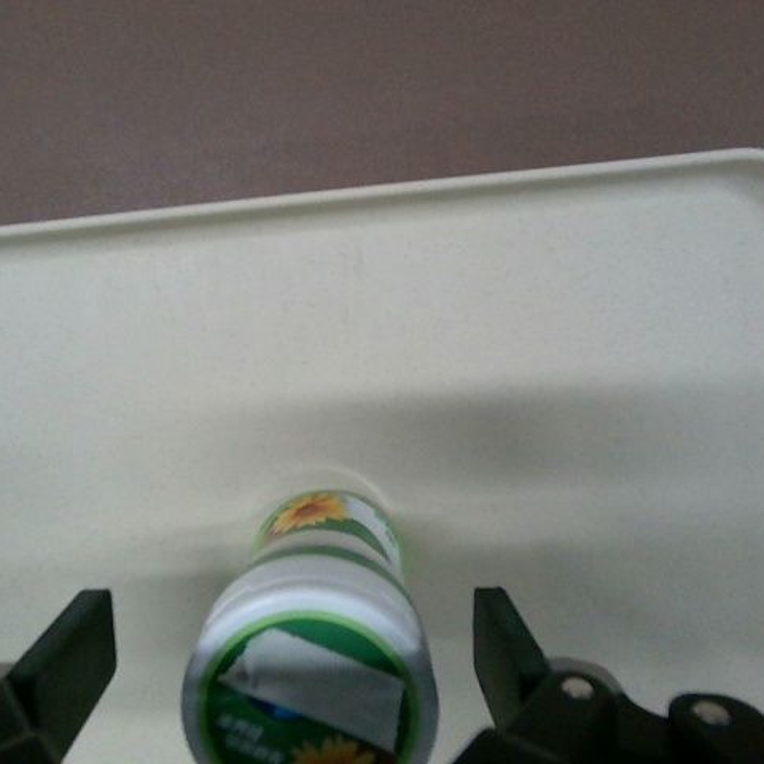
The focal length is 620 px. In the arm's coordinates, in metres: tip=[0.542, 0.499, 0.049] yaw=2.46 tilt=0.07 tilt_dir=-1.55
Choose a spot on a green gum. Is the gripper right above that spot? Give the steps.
Green gum: pixel (314, 639)
Going straight down, the gripper lands at: (296, 593)
Error right in the picture ≈ 0.007 m
Error up in the picture ≈ 0.003 m
Picture right, in the arm's axes = (cos(yaw), sin(yaw)) = (cos(2.46), sin(2.46)) = (-0.777, 0.630)
Picture up, in the arm's axes = (-sin(yaw), cos(yaw)) = (-0.630, -0.777)
Move = error right · picture right + error up · picture up = 0.007 · (-0.777, 0.630) + 0.003 · (-0.630, -0.777) = (-0.007, 0.002) m
New position = tip + move = (0.542, 0.499) + (-0.007, 0.002) = (0.535, 0.501) m
Length of the move = √((-0.007)² + 0.002²) = 0.007 m
Lined up (within 0.02 m)? 0.007 < 0.02, so yes
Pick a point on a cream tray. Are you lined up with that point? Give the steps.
Cream tray: pixel (583, 319)
Going straight down, the gripper lands at: (296, 593)
Error right in the picture ≈ 0.089 m
Error up in the picture ≈ 0.068 m
Picture right, in the arm's axes = (cos(yaw), sin(yaw)) = (cos(2.46), sin(2.46)) = (-0.777, 0.630)
Picture up, in the arm's axes = (-sin(yaw), cos(yaw)) = (-0.630, -0.777)
Move = error right · picture right + error up · picture up = 0.089 · (-0.777, 0.630) + 0.068 · (-0.630, -0.777) = (-0.112, 0.003) m
New position = tip + move = (0.542, 0.499) + (-0.112, 0.003) = (0.430, 0.502) m
Length of the move = √((-0.112)² + 0.003²) = 0.112 m
Lined up (within 0.02 m)? 0.112 ≥ 0.02, so no
